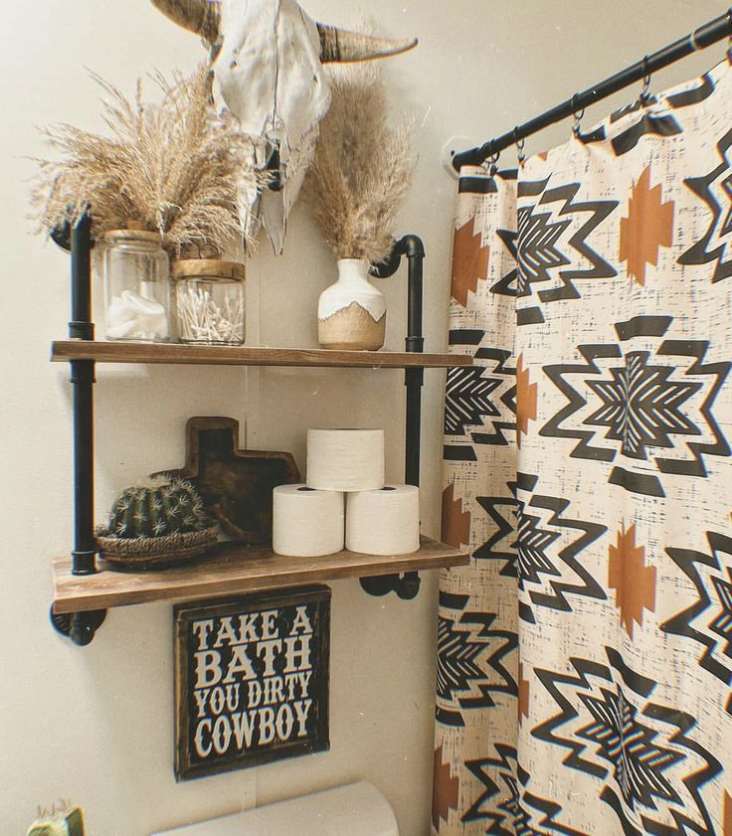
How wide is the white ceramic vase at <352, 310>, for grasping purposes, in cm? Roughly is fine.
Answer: 11
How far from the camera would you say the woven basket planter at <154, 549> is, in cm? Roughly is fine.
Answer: 135
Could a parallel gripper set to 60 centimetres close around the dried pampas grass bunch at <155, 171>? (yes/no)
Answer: yes
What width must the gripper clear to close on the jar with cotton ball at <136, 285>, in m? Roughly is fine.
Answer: 0.09
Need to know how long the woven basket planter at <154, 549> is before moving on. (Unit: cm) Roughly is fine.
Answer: 16
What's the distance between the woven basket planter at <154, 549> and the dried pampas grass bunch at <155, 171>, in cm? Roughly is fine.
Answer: 53
